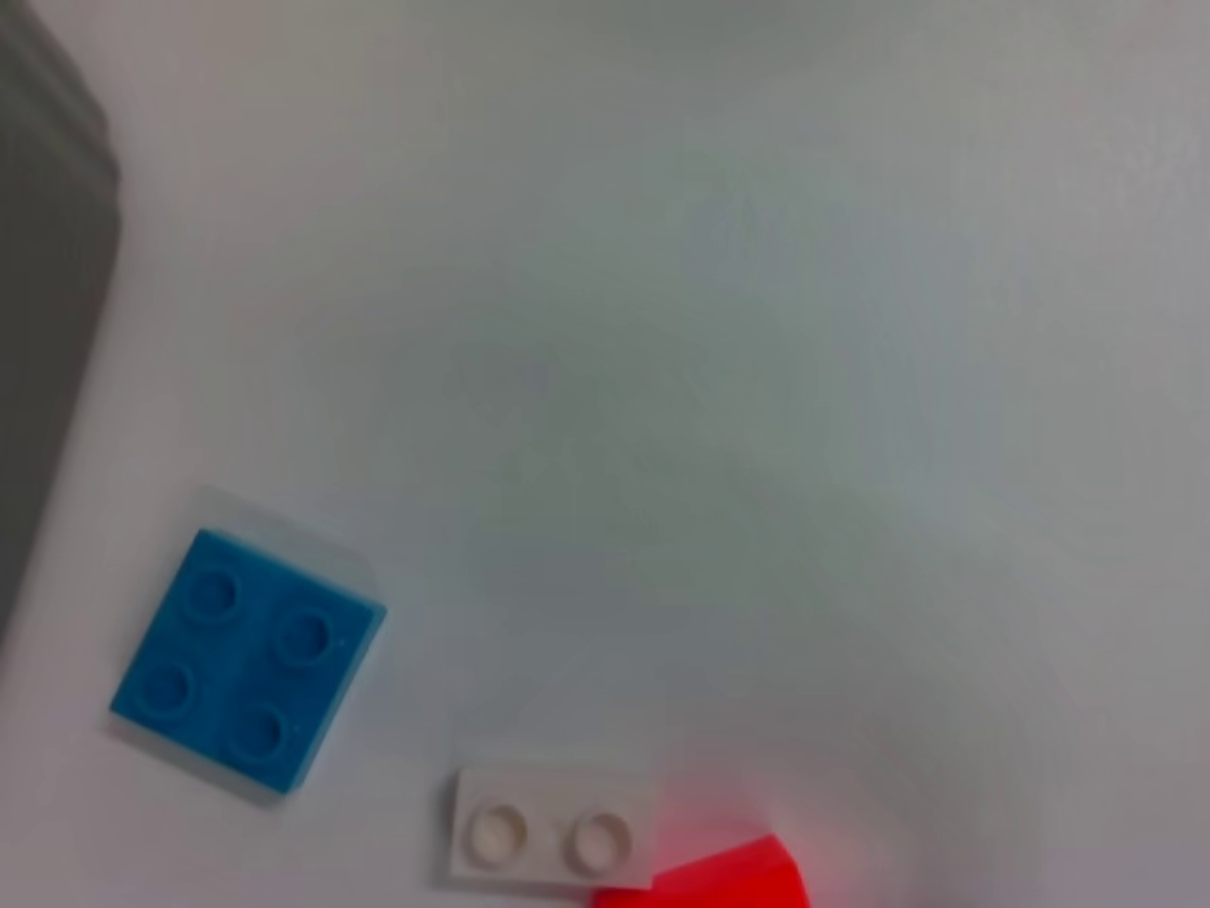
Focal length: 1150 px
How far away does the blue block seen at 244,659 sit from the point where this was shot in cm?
Maybe 17.9 centimeters.
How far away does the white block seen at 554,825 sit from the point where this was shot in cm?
Maybe 18.0 centimeters.
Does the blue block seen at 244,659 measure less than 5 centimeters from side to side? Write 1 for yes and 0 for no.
1
